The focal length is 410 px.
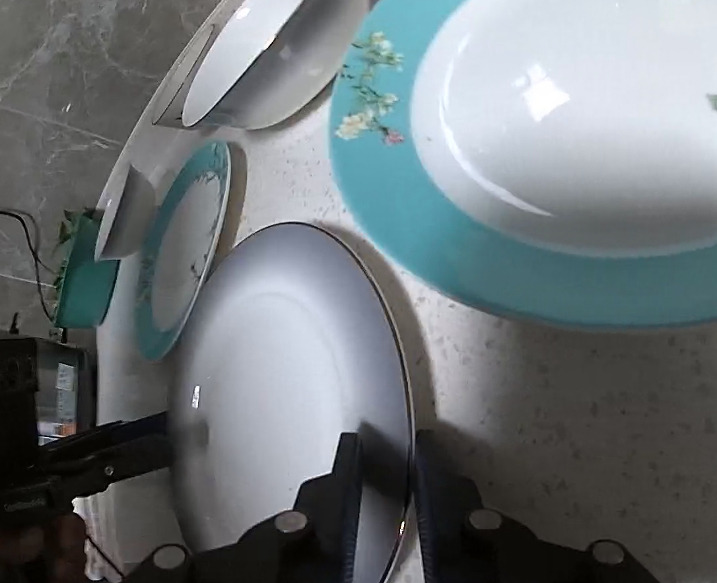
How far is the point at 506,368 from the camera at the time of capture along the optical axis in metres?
0.119

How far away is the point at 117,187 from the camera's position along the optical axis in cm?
42.7

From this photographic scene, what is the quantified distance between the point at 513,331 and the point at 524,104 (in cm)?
8.6

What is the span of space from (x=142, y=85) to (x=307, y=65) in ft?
1.228

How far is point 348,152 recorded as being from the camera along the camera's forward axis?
143mm

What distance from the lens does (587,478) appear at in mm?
90

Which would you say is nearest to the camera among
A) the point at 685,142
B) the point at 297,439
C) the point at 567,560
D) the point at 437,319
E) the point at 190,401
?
the point at 567,560

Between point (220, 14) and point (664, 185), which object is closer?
point (664, 185)

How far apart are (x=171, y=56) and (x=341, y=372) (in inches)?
18.03

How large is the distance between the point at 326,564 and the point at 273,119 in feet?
0.750

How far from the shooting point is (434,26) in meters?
0.160

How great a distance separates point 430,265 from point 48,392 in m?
0.602

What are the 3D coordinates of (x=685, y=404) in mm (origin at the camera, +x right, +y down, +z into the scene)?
(86, 27, 77)

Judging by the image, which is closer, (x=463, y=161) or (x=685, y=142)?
(x=685, y=142)

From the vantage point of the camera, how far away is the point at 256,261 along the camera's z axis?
213mm

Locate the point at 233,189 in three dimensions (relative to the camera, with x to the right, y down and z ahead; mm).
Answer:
(-95, -79, 291)

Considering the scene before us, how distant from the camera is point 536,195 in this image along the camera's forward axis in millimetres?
121

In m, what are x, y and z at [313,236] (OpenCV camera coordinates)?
(-0.020, -0.025, 0.182)

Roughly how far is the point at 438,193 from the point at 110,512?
549mm

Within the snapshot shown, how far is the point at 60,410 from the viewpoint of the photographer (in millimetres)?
453

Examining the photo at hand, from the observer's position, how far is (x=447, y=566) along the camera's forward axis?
64 millimetres

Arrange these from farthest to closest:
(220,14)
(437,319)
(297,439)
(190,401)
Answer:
(220,14), (190,401), (297,439), (437,319)

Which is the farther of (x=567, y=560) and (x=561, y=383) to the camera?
(x=561, y=383)
